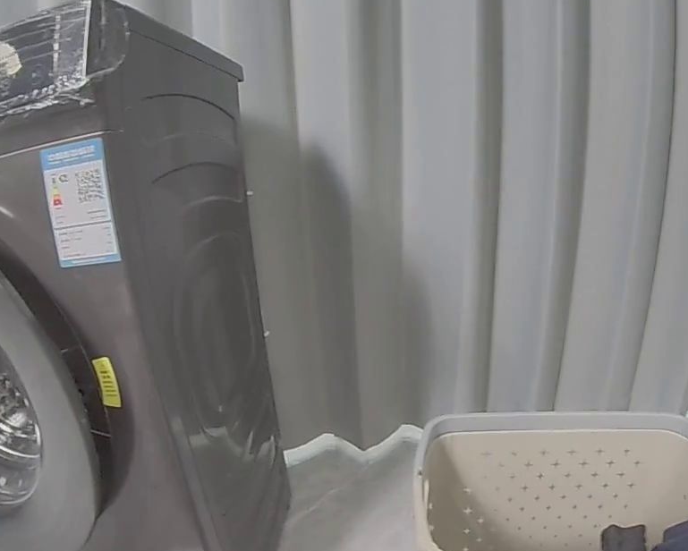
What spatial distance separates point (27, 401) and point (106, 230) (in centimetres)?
20.2

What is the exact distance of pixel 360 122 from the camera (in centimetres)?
89.5

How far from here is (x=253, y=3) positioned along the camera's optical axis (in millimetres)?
867

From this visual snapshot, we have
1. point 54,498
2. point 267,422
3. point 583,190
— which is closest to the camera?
point 54,498

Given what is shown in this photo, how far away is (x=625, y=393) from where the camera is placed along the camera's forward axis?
3.315ft

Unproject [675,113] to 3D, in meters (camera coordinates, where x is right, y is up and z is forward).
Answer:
(0.712, 0.390, 0.874)

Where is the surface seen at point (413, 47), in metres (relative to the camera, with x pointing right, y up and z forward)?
(0.130, 0.461, 0.906)

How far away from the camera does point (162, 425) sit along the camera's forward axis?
456 millimetres

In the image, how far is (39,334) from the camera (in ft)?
1.27

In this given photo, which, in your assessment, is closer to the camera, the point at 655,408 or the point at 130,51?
the point at 130,51

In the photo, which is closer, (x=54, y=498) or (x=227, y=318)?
(x=54, y=498)

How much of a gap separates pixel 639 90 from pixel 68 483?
1150mm

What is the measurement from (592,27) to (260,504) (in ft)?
3.67

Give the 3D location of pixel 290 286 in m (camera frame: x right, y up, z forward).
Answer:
(-0.116, -0.023, 1.014)

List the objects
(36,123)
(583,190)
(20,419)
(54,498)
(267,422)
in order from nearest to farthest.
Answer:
1. (36,123)
2. (54,498)
3. (20,419)
4. (267,422)
5. (583,190)

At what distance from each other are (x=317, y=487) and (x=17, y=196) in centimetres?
82.2

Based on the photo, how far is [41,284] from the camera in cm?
42.7

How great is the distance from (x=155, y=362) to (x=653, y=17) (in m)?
1.06

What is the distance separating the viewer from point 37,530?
0.47 m

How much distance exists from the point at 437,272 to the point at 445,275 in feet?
0.07

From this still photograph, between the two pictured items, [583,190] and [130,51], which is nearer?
[130,51]

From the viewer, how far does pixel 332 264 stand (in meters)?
0.98

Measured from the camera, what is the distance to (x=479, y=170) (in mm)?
883
